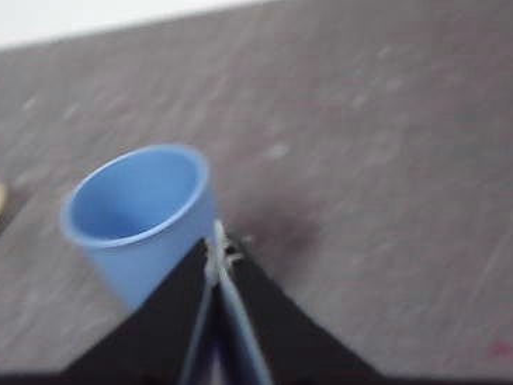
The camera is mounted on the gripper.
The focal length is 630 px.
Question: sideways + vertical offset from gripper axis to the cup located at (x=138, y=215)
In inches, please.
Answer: Aligning the claw with the cup located at (x=138, y=215) in gripper coordinates takes 1.9 in to the left and 4.7 in down.

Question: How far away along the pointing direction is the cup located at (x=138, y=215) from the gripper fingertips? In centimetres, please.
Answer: The cup located at (x=138, y=215) is 23.3 cm ahead.

